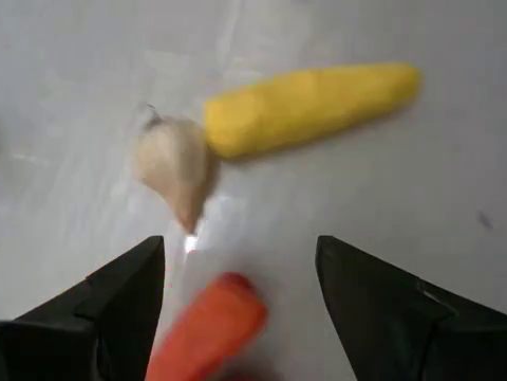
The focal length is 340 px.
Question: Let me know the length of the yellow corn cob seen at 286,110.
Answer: 4.8 inches

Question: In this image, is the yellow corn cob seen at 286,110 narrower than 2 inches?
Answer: Yes

